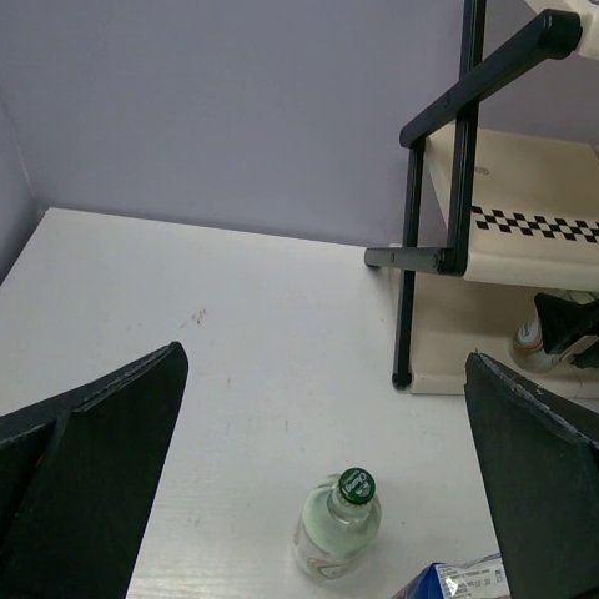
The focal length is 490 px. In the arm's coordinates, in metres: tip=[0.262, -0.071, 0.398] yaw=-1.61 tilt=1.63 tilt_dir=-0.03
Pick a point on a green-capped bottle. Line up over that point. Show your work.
Green-capped bottle: pixel (338, 524)
Spot straight below the gripper: below the image
Gap right in the image ~ 0.053 m
Gap up in the image ~ 0.038 m
Image right, in the arm's axes = (cos(yaw), sin(yaw)) = (cos(-1.61), sin(-1.61)) = (-0.039, -0.999)
Image up, in the arm's axes = (-sin(yaw), cos(yaw)) = (0.999, -0.039)
Move = gap right * image right + gap up * image up = 0.053 * (-0.039, -0.999) + 0.038 * (0.999, -0.039) = (0.036, -0.054) m
Target = tip + move = (0.262, -0.071) + (0.036, -0.054) = (0.298, -0.125) m
Length of the move = sqrt(0.036**2 + (-0.054)**2) = 0.065 m
Lined up to begin with (within 0.02 m)? 0.065 >= 0.02, so no
